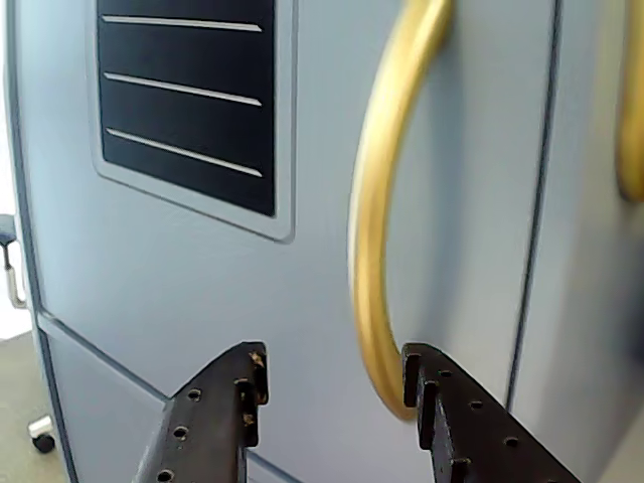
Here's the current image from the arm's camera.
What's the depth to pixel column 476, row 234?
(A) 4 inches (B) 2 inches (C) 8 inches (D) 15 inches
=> C
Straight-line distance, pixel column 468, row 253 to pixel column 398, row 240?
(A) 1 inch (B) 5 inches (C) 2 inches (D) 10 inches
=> A
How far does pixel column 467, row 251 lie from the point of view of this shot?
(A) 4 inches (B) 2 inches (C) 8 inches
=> C
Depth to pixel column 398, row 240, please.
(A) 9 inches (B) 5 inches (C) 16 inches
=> A
